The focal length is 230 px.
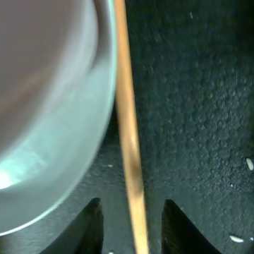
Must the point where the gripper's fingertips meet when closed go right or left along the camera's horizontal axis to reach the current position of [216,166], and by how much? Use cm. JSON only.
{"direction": "right", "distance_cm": 4.2}

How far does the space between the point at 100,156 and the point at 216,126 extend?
0.057 meters

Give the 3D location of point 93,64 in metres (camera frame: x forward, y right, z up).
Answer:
(0.094, -0.014, 0.026)

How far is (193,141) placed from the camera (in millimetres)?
106

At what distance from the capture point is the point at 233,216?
11.4 cm

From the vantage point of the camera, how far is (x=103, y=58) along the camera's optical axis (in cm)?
9.2

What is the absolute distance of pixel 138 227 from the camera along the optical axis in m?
0.122

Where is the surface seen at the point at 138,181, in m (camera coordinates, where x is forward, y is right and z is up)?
(0.111, 0.006, -0.026)

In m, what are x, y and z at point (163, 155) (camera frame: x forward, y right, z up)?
(0.110, 0.017, -0.014)

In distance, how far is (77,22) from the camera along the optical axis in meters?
0.091

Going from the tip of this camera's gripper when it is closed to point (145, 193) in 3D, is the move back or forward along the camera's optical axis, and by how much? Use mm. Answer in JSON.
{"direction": "forward", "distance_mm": 23}

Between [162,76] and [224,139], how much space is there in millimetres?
40

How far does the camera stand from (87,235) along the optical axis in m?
0.067

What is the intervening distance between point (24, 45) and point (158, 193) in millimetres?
94

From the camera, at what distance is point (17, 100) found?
0.107m

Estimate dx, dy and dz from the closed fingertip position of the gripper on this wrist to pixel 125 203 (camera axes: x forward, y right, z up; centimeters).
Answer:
(2.7, -0.1, -0.6)

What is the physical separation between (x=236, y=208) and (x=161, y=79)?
74mm

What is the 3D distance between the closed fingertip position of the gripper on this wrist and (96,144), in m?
0.031

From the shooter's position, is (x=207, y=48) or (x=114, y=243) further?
(x=114, y=243)

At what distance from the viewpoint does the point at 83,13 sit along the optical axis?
3.53 inches

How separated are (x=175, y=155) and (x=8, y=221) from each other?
0.291ft

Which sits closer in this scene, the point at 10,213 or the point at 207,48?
the point at 207,48

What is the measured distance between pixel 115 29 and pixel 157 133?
4.9 cm

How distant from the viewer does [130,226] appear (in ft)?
0.411
